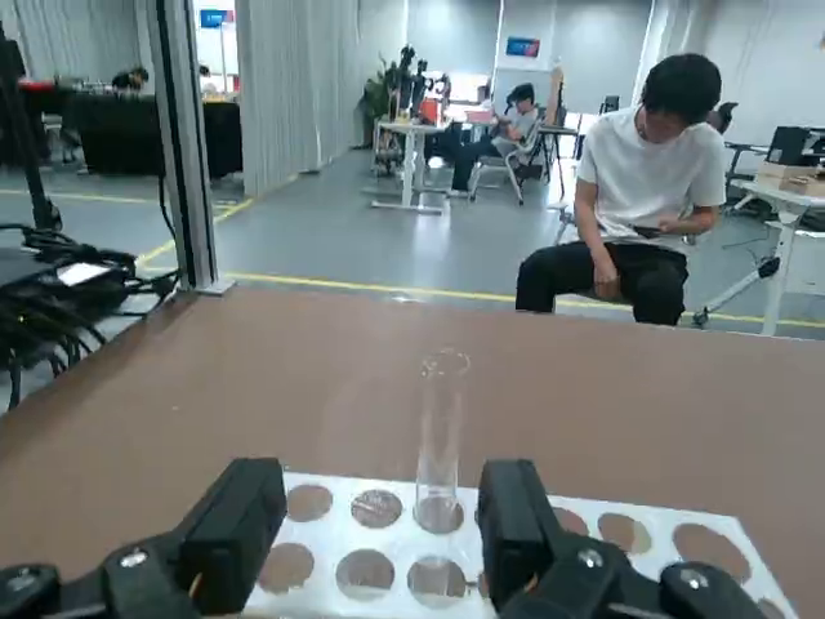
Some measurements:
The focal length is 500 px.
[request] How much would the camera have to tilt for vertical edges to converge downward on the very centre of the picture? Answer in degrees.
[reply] ~66 degrees
